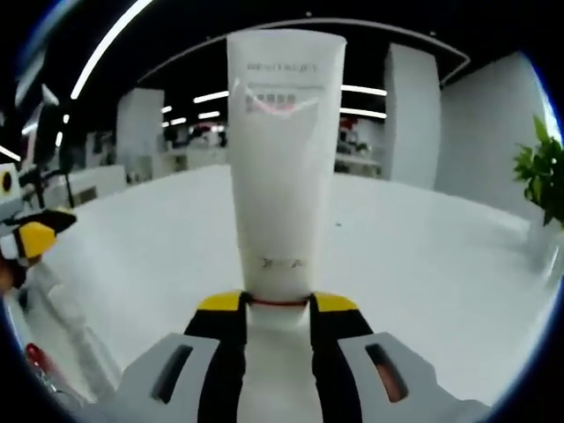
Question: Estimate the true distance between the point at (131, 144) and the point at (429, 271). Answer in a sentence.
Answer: The point at (131, 144) and the point at (429, 271) are 4.673 metres apart.

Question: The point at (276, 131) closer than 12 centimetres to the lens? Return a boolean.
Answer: true

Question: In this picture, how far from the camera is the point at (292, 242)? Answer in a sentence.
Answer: Relative to the camera, the point at (292, 242) sits at a depth of 0.084 metres.

